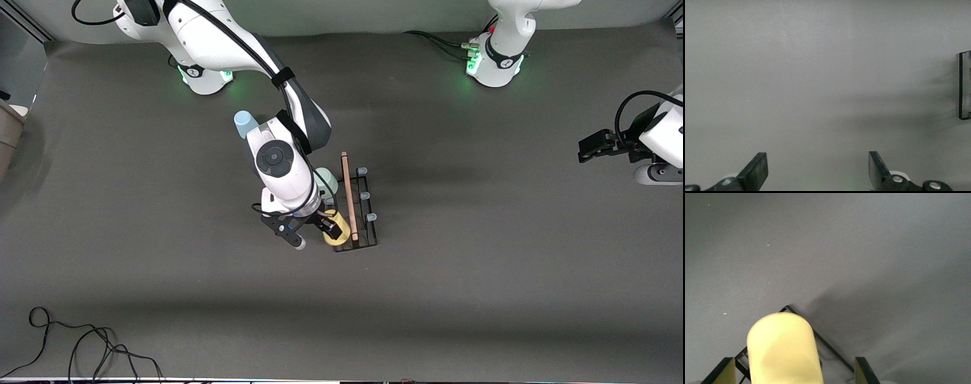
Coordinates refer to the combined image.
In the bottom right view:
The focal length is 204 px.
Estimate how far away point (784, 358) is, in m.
0.164
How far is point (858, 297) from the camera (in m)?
0.292
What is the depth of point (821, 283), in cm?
29.7
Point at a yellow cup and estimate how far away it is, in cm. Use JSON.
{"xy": [784, 367], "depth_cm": 15.8}
